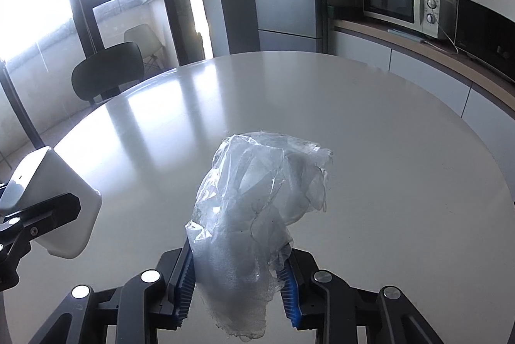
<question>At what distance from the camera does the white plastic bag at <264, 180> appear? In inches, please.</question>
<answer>approx. 3.6 in</answer>
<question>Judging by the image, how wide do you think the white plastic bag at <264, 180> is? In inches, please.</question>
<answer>approx. 1.8 in</answer>
